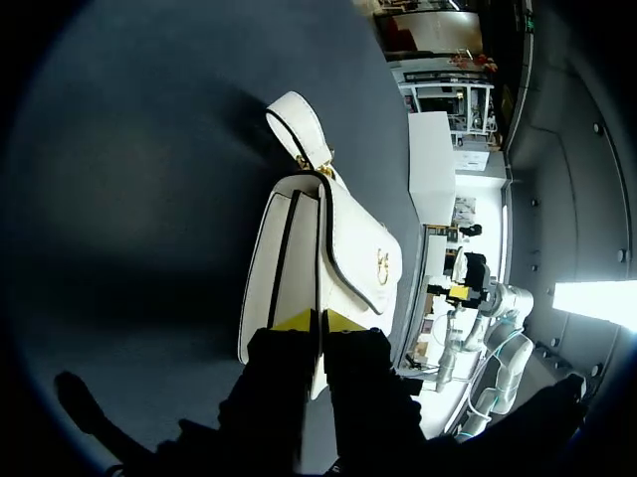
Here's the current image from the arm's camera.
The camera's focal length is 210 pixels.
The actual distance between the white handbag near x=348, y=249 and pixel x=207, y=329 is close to 0.10 m.
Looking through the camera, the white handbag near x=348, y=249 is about 0.13 m away.
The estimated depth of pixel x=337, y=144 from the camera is 0.22 m.
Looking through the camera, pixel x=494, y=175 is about 3.76 m away.
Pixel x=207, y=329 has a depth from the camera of 0.11 m.
